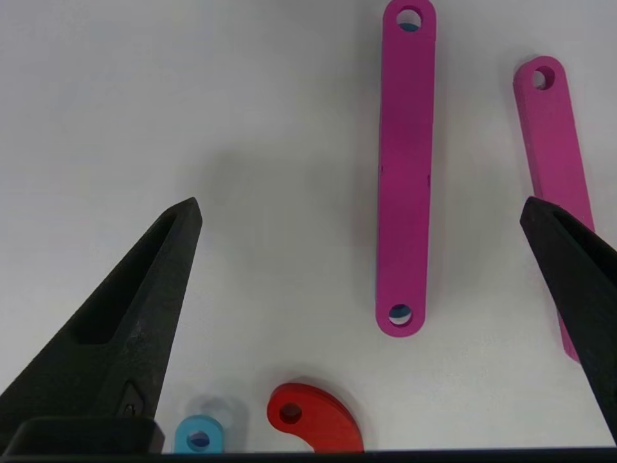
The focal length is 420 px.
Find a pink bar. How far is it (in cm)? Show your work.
Location: (406, 108)
Opposite edges: (379, 167), (430, 168)
Span in pixels = √((430 - 379)² + (168 - 167)²) = 51 px
True span ≈ 1.9 cm
Distance from the camera = focal length × true span / span in pixels = 420 × 1.9 / 51 = 15.6 cm
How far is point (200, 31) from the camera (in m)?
0.168
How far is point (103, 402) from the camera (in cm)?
6.6
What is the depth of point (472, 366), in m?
0.179
